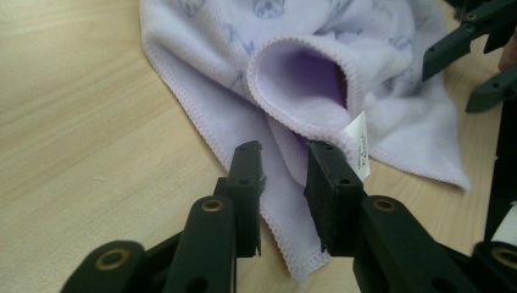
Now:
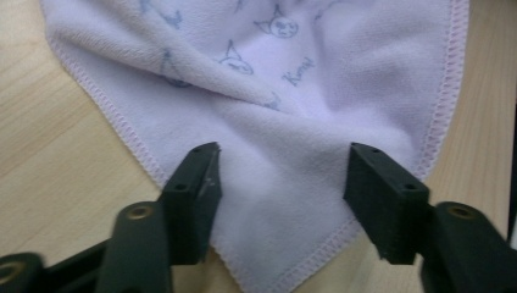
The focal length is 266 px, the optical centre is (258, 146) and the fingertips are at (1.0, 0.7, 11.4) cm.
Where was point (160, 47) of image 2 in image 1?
[236, 69]
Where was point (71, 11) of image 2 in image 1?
[169, 24]
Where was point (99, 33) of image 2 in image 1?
[190, 46]
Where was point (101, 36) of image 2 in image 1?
[191, 48]
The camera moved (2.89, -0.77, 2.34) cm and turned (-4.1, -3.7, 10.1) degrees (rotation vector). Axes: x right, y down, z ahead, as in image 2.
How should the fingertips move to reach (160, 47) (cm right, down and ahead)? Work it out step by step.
Match in image 1: (236, 69)
Lens distortion: small
With the camera's turn undone = (236, 69) rotated by (4.1, 3.7, -10.1) degrees = (238, 52)
Shift in x = 238 − 160 = 78 px
Pixels from centre = 238 − 258 = -20 px
Depth = (focal length × move right − pixels from centre × move ahead) / shift = (266 × 2.89 − (-20) × 2.34) / 78 = (768.74 − (-46.8)) / 78 = 815.54 / 78 = 10.5 cm
Right of the camera = (x − centre x) × depth / focal length = (160 − 258) × 10.5 / 266 = -3.9 cm
Down from the camera = (y − centre y) × depth / focal length = (47 − 146) × 10.5 / 266 = -3.9 cm
Offset = (right, down, depth) − fingertips = (-3.9, -3.9, 10.5) − (1.0, 0.7, 11.4) = (-4.9, -4.6, -0.9) cm
Would closing now pinch that exact spot? no
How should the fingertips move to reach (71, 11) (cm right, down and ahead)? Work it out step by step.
Match in image 1: (169, 24)
Lens distortion: small
With the camera's turn undone = (169, 24) rotated by (4.1, 3.7, -10.1) degrees = (163, 20)
Shift in x = 163 − 71 = 92 px
Pixels from centre = 163 − 258 = -95 px
Depth = (focal length × move right − pixels from centre × move ahead) / shift = (266 × 2.89 − (-95) × 2.34) / 92 = (768.74 − (-222.3)) / 92 = 991.04 / 92 = 10.8 cm
Right of the camera ≈ -7.7 cm
Down from the camera ≈ -5.6 cm
Offset = (right, down, depth) − fingertips = (-7.7, -5.6, 10.8) − (1.0, 0.7, 11.4) = (-8.7, -6.3, -0.6) cm
Would closing now pinch that exact spot? no
